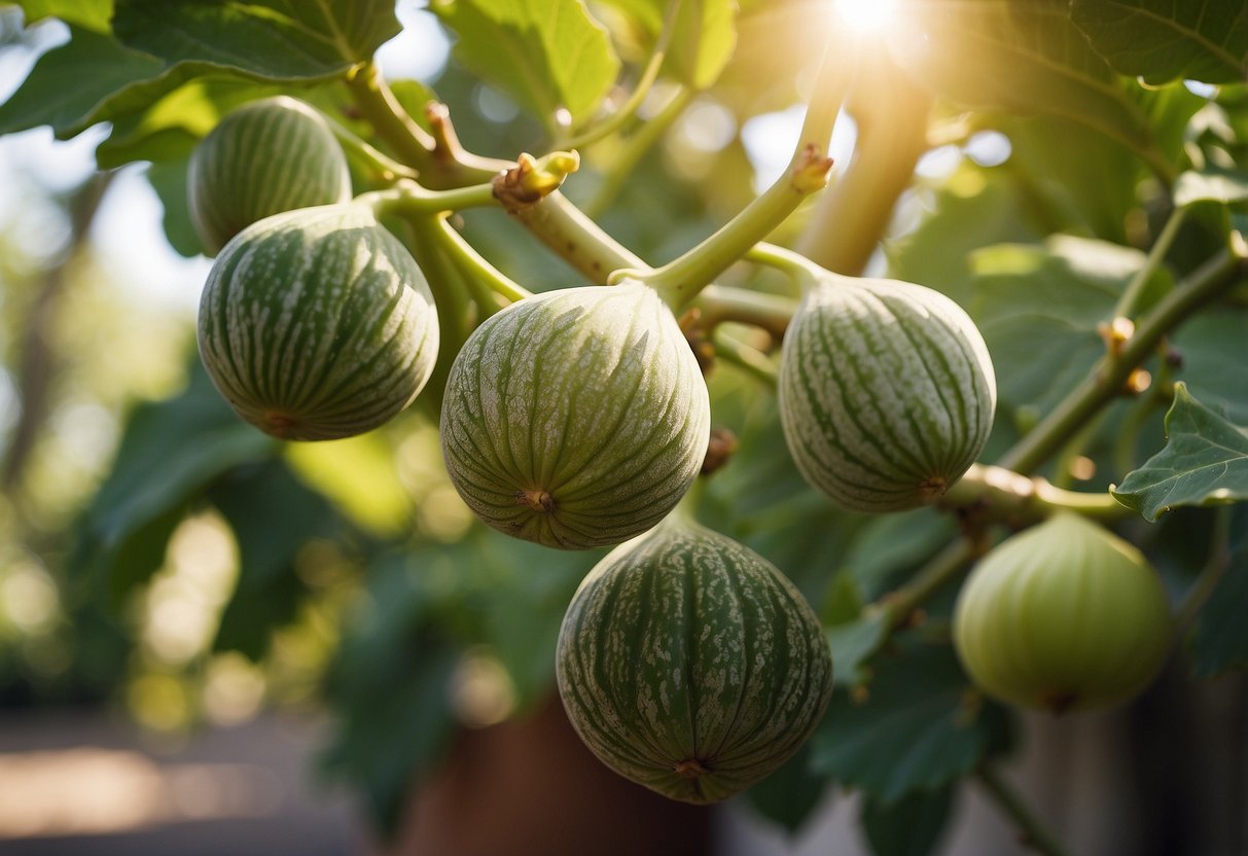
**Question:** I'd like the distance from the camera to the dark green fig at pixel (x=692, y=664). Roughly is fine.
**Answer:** 0.31 metres

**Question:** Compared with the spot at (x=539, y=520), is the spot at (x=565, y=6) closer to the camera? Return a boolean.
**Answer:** False

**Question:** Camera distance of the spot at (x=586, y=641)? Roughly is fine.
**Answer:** 0.31 metres

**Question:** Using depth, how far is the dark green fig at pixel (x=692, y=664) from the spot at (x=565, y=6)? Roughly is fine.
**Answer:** 0.15 metres

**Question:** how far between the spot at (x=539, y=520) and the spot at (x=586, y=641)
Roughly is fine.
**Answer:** 0.03 metres

